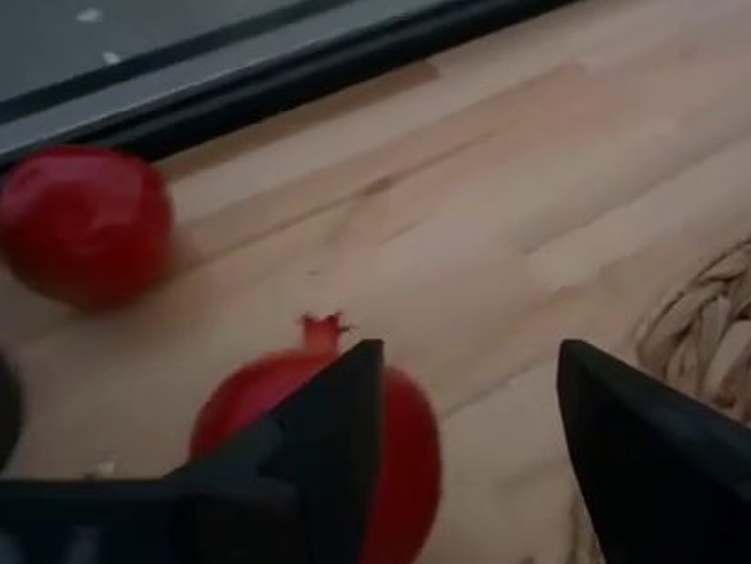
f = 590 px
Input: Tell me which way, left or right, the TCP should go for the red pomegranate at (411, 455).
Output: left
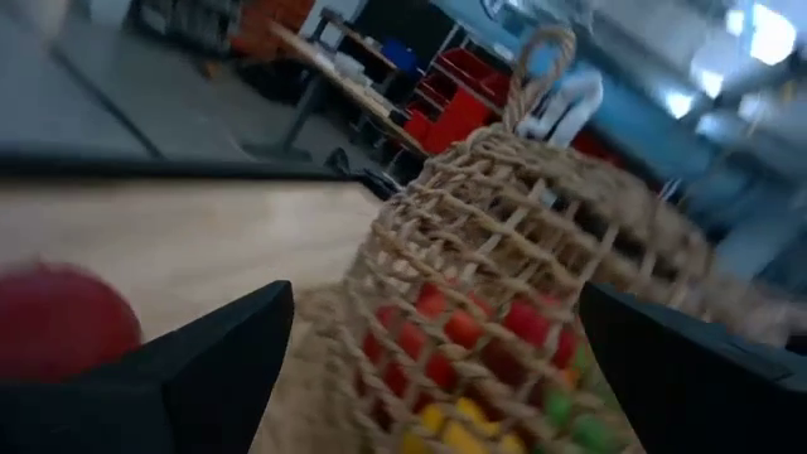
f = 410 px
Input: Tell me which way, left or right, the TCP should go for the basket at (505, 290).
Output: right
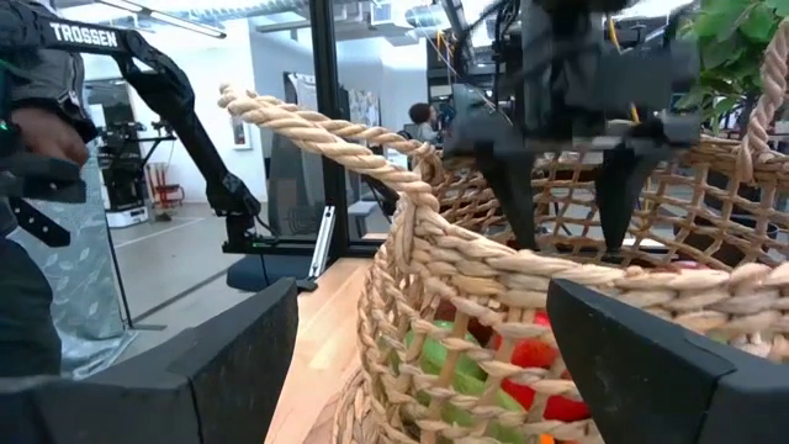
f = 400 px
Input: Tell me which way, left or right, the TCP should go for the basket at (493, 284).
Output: right
